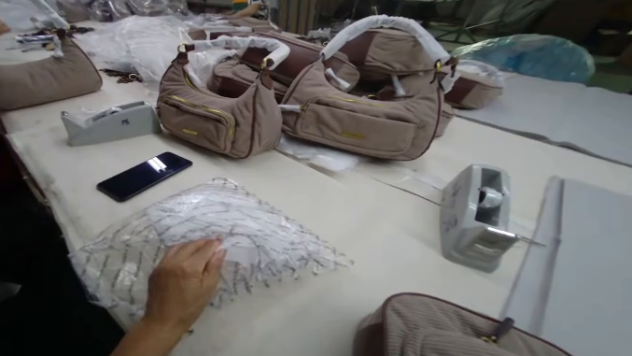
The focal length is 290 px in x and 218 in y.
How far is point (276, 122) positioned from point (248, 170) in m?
0.149

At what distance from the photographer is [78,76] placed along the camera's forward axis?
76.1 centimetres

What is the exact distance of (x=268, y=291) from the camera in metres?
0.396

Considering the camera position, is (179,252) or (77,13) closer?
(179,252)

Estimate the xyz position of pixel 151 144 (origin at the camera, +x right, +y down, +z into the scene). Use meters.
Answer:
(-0.403, -0.107, 0.651)

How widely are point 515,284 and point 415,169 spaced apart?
30.8 cm

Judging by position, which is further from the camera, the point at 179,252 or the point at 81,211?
the point at 81,211

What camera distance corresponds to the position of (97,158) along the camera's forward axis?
0.585m

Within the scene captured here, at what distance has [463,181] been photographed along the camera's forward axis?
58.5 centimetres

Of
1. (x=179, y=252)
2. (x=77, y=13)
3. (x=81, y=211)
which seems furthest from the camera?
(x=77, y=13)

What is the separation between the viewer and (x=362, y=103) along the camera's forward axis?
0.588 meters

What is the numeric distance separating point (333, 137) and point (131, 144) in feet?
1.589

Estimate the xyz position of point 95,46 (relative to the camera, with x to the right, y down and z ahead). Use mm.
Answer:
(-894, -708, 976)

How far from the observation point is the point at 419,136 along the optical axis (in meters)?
0.632

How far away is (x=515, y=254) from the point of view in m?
0.557

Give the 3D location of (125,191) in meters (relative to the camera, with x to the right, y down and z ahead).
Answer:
(-0.366, 0.037, 0.517)

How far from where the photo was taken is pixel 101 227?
0.455m

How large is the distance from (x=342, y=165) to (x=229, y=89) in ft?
1.193

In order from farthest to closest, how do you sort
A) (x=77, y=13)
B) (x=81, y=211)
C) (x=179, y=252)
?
(x=77, y=13) → (x=81, y=211) → (x=179, y=252)

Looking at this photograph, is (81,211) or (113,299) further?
(81,211)

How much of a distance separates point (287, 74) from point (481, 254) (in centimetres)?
56.6

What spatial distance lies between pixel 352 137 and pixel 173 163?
0.388 metres

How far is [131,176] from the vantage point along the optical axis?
1.804 ft
